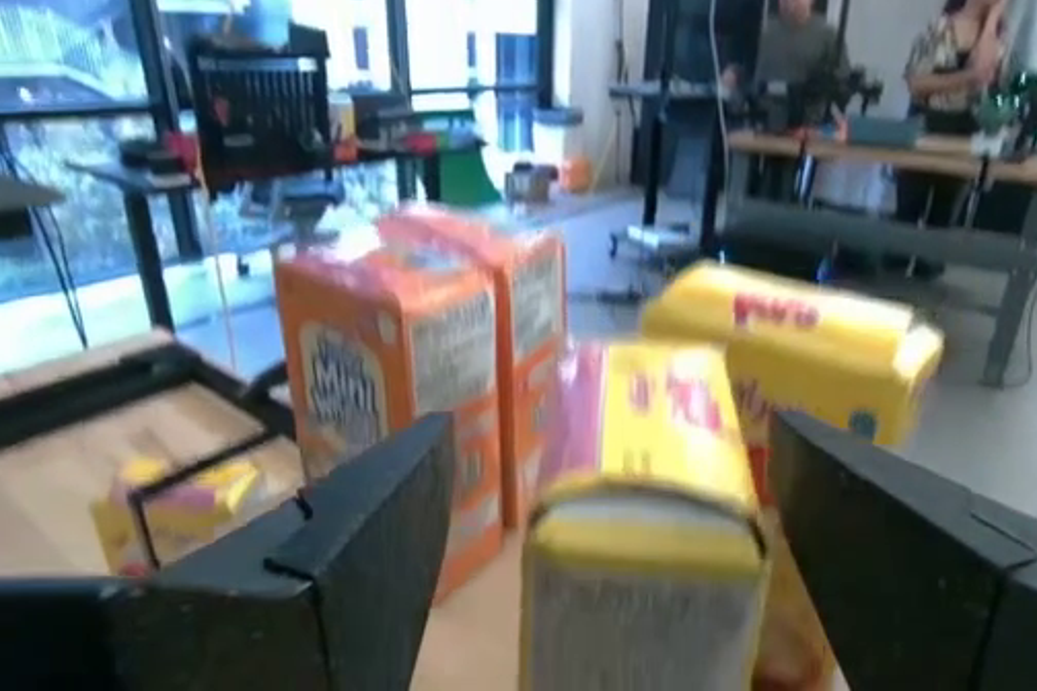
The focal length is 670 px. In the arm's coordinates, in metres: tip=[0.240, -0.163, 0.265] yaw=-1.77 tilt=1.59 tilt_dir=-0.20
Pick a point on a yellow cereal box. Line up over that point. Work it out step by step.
Yellow cereal box: at (834, 352)
Going straight down, the gripper lands at: (618, 463)
Offset right in the picture ~ 0.059 m
Offset up in the picture ~ 0.056 m
Picture right, in the arm's axes = (cos(yaw), sin(yaw)) = (cos(-1.77), sin(-1.77)) = (-0.198, -0.980)
Picture up, in the arm's axes = (-sin(yaw), cos(yaw)) = (0.980, -0.198)
Move = offset right * picture right + offset up * picture up = 0.059 * (-0.198, -0.980) + 0.056 * (0.980, -0.198) = (0.043, -0.069) m
Target = tip + move = (0.240, -0.163) + (0.043, -0.069) = (0.283, -0.232) m
Length of the move = sqrt(0.043**2 + (-0.069)**2) = 0.081 m
Lined up before moving (within 0.02 m)? 0.081 >= 0.02, so no
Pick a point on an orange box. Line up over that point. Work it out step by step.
Orange box: at (385, 301)
Going straight down, the gripper lands at: (618, 463)
Offset right in the picture ~ -0.061 m
Offset up in the picture ~ 0.096 m
Picture right, in the arm's axes = (cos(yaw), sin(yaw)) = (cos(-1.77), sin(-1.77)) = (-0.198, -0.980)
Picture up, in the arm's axes = (-sin(yaw), cos(yaw)) = (0.980, -0.198)
Move = offset right * picture right + offset up * picture up = -0.061 * (-0.198, -0.980) + 0.096 * (0.980, -0.198) = (0.106, 0.041) m
Target = tip + move = (0.240, -0.163) + (0.106, 0.041) = (0.346, -0.122) m
Length of the move = sqrt(0.106**2 + 0.041**2) = 0.114 m
Lined up before moving (within 0.02 m)? 0.114 >= 0.02, so no
